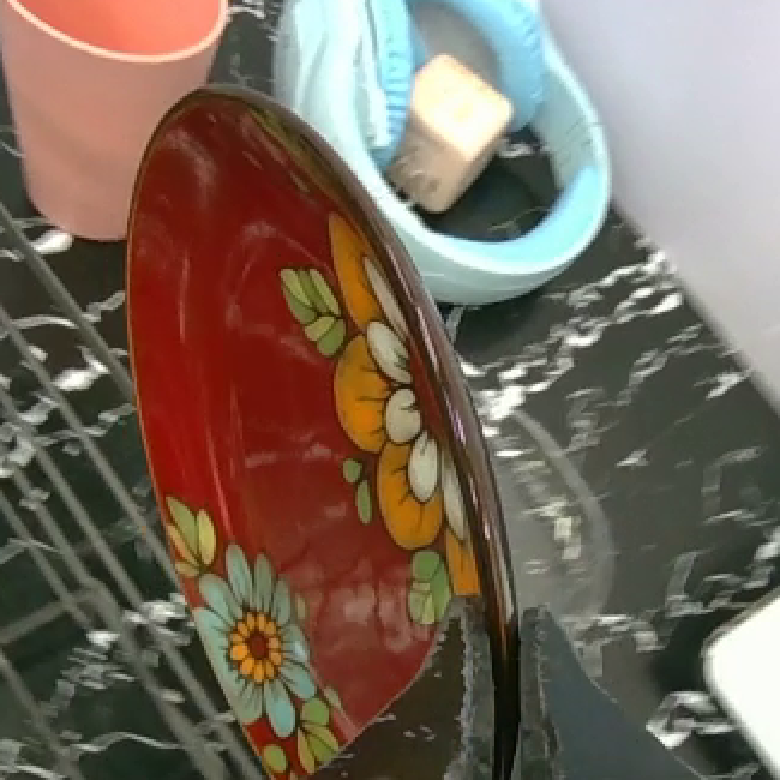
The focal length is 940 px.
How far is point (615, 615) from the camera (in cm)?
49.6
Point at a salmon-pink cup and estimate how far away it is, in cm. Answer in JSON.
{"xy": [109, 1], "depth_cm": 39.6}
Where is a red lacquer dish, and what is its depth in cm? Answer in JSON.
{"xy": [306, 409], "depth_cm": 19.7}
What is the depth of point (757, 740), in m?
0.474
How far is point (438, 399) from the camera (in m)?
0.133
